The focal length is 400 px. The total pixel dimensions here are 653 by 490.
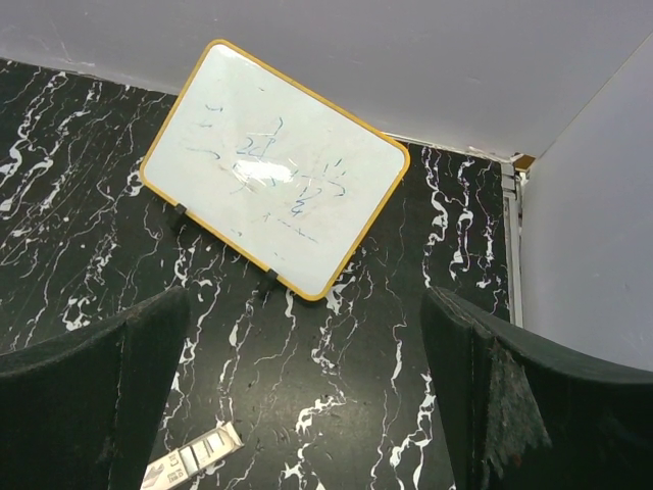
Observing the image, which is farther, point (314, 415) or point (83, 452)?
point (314, 415)

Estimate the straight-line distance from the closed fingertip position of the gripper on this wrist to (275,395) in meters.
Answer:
0.337

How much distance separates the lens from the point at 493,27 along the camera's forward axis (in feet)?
1.615

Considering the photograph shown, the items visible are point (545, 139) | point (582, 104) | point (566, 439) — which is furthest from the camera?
point (545, 139)

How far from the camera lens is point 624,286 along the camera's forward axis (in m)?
0.410

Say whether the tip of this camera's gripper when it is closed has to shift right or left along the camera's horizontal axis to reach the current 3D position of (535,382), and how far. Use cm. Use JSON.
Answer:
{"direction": "right", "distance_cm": 4.7}

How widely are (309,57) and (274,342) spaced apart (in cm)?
39.9

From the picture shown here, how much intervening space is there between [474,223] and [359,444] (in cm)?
34.9

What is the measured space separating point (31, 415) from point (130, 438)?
0.041 metres

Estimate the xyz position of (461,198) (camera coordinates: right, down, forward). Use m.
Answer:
(0.205, -0.077, 0.612)

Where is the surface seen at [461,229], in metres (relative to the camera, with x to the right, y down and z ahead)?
(0.196, -0.029, 0.585)

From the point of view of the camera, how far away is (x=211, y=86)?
50.2cm

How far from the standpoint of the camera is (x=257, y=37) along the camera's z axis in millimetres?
558

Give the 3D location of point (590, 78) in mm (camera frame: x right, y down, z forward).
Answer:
(347, -225, 524)

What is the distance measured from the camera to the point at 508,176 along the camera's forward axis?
648 millimetres

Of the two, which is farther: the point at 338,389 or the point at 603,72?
the point at 603,72

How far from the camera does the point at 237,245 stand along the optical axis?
1.635 ft

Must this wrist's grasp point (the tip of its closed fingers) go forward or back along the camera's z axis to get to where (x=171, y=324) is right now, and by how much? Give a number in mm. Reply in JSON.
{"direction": "back", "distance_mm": 20}

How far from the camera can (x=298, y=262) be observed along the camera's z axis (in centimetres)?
48.3

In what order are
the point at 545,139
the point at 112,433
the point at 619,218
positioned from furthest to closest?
the point at 545,139
the point at 619,218
the point at 112,433

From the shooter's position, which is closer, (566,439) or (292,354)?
(566,439)

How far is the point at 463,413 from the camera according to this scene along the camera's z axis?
10.8 cm

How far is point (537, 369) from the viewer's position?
0.241 feet

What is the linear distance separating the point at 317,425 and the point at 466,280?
0.896ft

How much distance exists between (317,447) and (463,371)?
0.371 m

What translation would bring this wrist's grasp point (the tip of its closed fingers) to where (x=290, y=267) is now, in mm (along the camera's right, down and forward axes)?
(-36, 6, 335)

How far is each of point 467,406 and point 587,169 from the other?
53.0 centimetres
